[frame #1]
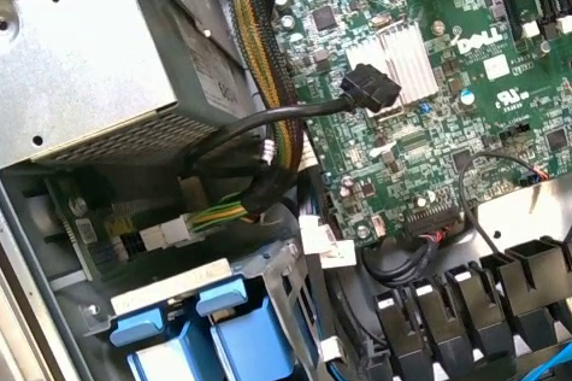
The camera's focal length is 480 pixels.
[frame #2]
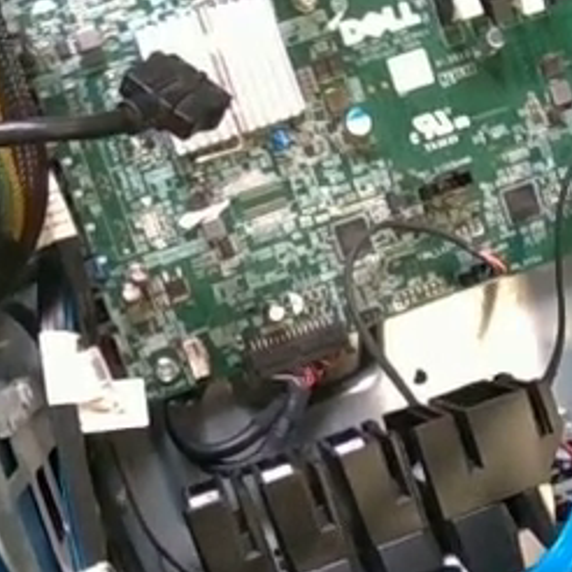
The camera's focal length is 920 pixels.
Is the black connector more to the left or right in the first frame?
Right.
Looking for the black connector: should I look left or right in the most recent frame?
Left.
